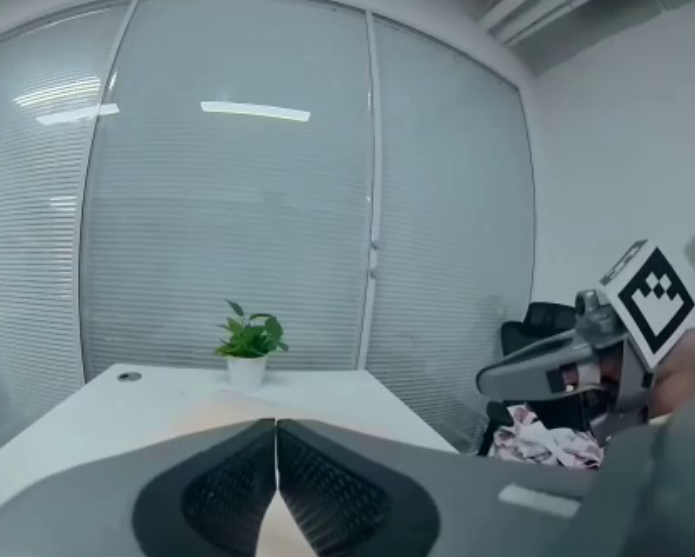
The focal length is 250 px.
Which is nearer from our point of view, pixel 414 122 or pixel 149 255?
pixel 149 255

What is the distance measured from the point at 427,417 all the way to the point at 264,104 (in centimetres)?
154.5

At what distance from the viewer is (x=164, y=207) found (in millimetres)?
685

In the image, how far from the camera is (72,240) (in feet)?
1.782

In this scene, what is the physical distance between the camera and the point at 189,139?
707 millimetres

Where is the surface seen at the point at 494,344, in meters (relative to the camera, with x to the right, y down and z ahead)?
(0.804, 0.335, 1.319)

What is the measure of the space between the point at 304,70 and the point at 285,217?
63.2 cm

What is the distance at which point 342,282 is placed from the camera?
94.5 centimetres

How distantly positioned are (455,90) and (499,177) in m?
0.499

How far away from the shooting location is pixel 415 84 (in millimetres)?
1085

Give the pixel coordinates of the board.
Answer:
[244,406]

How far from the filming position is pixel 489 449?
0.862 m

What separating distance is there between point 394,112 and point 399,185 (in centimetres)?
33.9

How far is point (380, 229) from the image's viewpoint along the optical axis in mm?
1006

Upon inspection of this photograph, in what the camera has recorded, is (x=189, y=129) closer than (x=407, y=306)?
Yes

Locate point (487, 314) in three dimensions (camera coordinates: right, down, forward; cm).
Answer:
(72.6, 17.1, 128.2)

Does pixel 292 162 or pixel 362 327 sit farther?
pixel 362 327

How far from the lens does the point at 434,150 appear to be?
3.661ft
